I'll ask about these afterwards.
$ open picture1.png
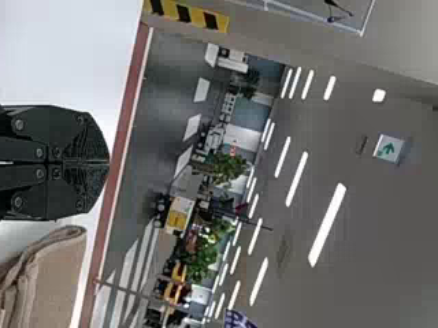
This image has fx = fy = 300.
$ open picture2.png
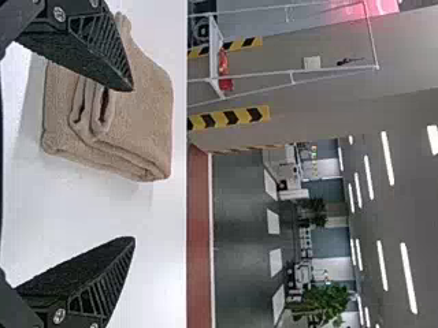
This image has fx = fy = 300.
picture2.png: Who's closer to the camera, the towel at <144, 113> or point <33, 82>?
point <33, 82>
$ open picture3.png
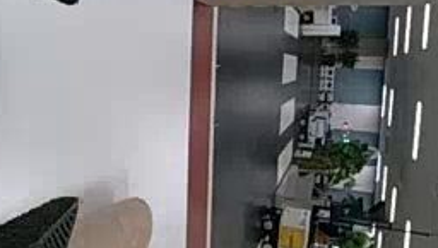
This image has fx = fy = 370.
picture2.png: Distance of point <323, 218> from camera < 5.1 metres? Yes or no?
no
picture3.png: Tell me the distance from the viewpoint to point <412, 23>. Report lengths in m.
9.17 metres
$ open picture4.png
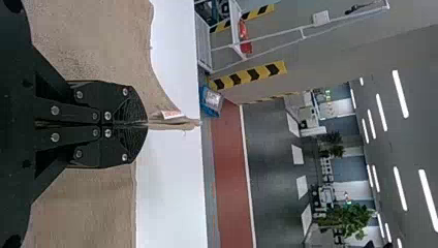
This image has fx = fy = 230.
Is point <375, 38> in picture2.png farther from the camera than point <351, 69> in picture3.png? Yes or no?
no
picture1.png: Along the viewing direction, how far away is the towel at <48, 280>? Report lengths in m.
0.41 metres
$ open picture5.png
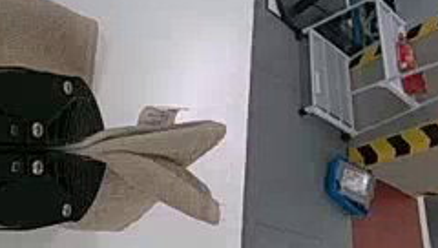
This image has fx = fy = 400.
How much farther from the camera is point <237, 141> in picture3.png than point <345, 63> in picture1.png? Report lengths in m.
2.14 metres
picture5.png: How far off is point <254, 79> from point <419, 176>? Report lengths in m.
1.21 metres
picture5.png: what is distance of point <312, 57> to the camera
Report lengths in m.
2.22 metres
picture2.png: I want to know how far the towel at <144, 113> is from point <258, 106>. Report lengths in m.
1.95 metres
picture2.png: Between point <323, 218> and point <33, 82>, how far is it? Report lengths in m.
13.50 metres
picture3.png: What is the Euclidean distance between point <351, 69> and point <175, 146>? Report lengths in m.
13.62 metres
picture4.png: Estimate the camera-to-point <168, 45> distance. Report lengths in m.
0.47 metres
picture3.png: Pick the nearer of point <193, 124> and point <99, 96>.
point <99, 96>
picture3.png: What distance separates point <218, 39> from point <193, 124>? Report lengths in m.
0.85 metres
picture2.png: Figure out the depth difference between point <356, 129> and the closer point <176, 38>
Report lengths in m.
1.90 metres
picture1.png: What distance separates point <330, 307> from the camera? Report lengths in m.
3.50 metres
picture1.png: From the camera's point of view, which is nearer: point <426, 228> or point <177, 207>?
point <426, 228>
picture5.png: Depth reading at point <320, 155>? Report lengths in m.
2.11 metres
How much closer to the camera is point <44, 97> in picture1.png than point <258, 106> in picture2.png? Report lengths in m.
1.93 metres
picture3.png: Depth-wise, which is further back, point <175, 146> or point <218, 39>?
point <218, 39>
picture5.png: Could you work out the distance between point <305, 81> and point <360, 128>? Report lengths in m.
0.42 metres
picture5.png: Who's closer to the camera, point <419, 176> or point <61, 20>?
point <61, 20>
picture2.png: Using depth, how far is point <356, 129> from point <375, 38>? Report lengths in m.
0.79 metres
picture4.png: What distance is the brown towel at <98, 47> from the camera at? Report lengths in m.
0.32 metres
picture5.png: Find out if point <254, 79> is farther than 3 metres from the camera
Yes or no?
no
